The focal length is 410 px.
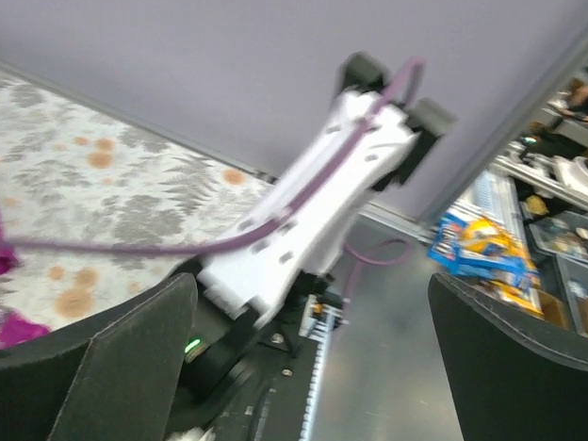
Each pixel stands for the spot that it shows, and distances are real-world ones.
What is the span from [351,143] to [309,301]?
17.85 inches

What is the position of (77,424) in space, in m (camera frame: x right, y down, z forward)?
(-0.040, 0.038, 0.077)

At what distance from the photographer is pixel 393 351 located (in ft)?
2.226

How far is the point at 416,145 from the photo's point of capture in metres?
0.312

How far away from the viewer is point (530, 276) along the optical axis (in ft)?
2.646

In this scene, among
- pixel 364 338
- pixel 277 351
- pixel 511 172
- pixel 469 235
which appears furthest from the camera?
pixel 511 172

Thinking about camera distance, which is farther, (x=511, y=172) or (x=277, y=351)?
(x=511, y=172)

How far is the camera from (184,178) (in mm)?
775

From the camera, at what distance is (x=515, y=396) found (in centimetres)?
8.2

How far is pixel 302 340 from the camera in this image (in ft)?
2.094

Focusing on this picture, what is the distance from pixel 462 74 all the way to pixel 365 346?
48.1 cm

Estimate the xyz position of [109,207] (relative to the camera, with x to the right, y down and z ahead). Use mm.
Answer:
(-302, -21, 686)

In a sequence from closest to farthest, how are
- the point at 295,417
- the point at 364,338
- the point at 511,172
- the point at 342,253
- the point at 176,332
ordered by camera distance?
1. the point at 176,332
2. the point at 295,417
3. the point at 364,338
4. the point at 342,253
5. the point at 511,172

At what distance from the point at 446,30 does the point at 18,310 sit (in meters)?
0.729

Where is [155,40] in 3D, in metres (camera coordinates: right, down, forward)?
(-0.253, -0.328, 0.759)

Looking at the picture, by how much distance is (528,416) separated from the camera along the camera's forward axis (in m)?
0.077

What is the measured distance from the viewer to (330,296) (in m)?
0.706

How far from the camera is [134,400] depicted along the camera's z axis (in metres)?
0.100

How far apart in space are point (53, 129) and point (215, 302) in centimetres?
66.4

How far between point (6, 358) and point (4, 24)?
0.979 meters

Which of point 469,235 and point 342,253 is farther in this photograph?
point 469,235

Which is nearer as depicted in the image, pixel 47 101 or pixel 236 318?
pixel 236 318

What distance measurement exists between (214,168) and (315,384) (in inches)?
17.77
